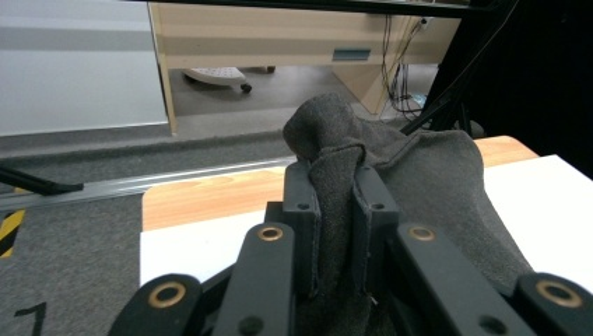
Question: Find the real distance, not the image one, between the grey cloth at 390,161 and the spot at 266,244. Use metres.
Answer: 0.087 m

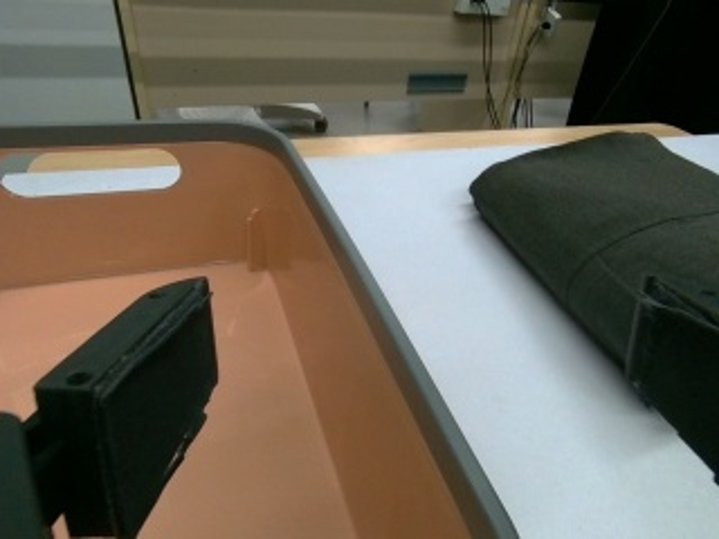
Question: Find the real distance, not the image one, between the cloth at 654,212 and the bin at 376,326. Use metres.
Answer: 0.224 m

